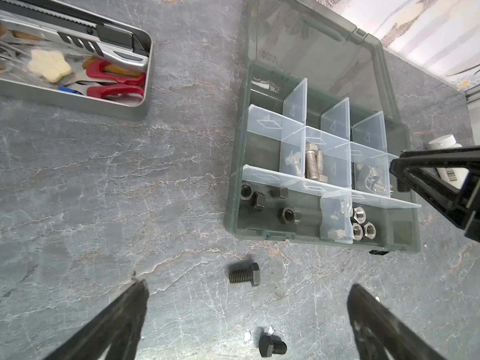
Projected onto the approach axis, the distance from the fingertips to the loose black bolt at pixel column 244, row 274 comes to 9.2 centimeters.
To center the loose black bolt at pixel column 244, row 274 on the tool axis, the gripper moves 0.1 centimeters left and 10.2 centimeters down.
